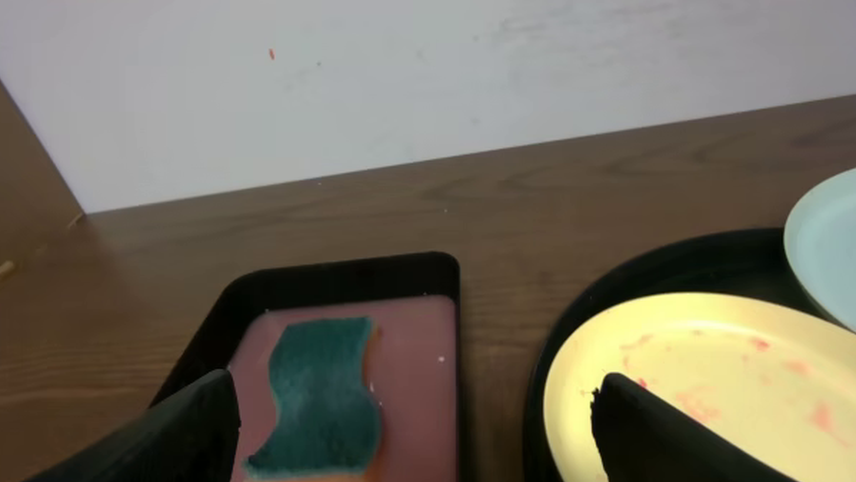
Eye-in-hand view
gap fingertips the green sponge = 17.6 cm.
